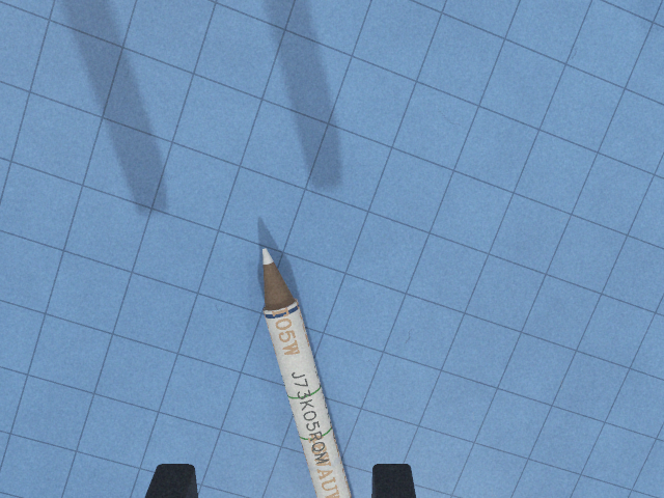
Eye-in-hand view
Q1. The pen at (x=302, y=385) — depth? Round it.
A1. 0.15m

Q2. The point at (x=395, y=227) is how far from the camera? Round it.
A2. 0.15m

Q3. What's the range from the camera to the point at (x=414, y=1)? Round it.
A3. 0.14m

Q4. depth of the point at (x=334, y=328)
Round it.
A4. 0.15m

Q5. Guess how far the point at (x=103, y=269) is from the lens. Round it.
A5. 0.15m

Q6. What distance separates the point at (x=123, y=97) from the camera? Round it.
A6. 0.14m

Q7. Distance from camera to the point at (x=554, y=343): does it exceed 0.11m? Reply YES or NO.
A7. YES

